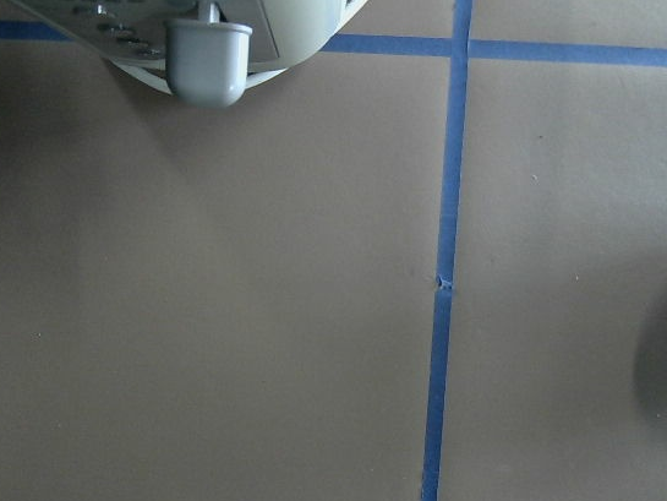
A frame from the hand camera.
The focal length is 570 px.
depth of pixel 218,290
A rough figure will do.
Roughly 333 mm.
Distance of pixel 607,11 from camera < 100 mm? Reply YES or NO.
NO.
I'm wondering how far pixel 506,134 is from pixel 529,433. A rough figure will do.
Roughly 178 mm.
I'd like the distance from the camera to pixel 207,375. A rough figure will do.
Roughly 338 mm.
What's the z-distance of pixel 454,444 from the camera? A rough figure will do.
Roughly 346 mm.
